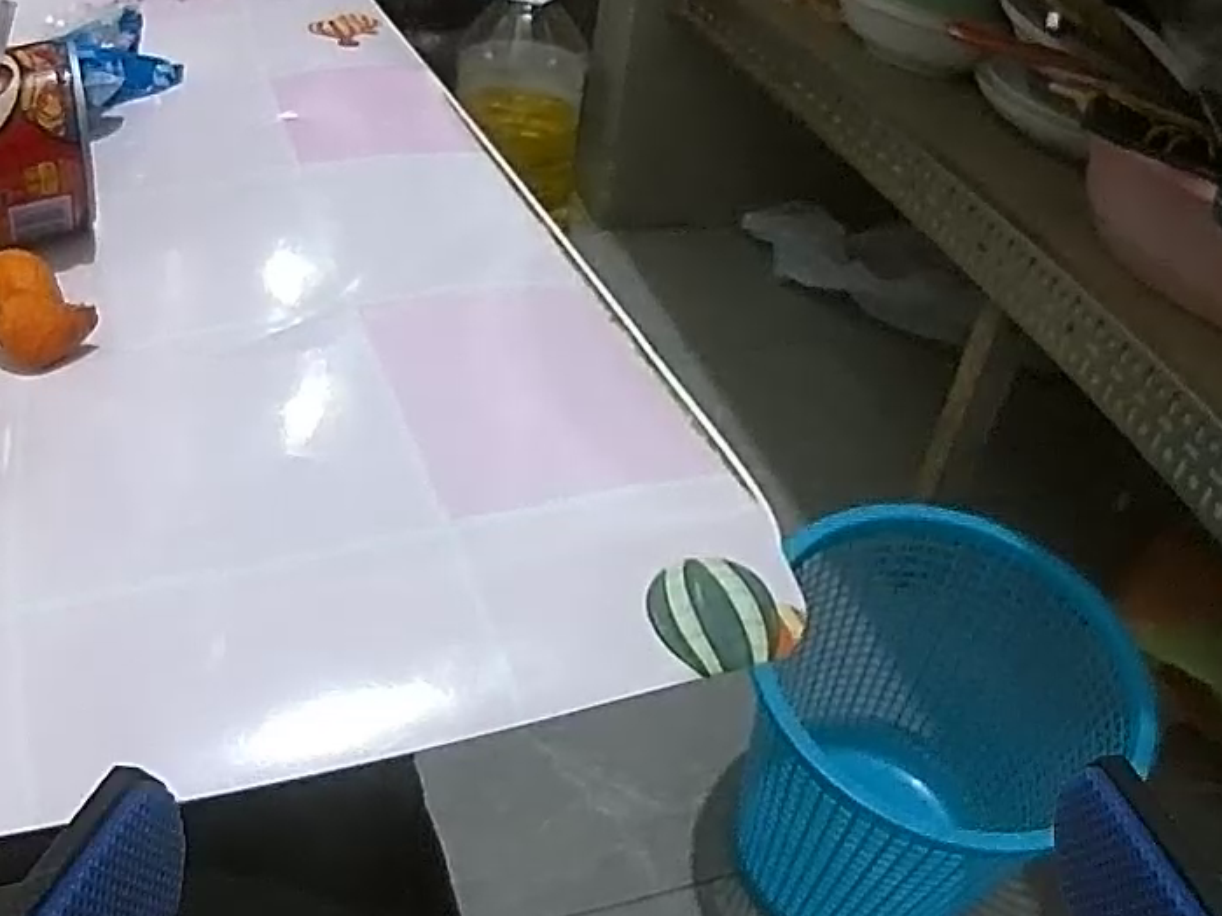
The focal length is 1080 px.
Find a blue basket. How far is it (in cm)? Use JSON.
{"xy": [962, 673], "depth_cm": 72.0}
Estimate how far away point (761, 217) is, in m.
1.31
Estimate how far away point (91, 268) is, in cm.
29.2
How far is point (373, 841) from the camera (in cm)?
24.7
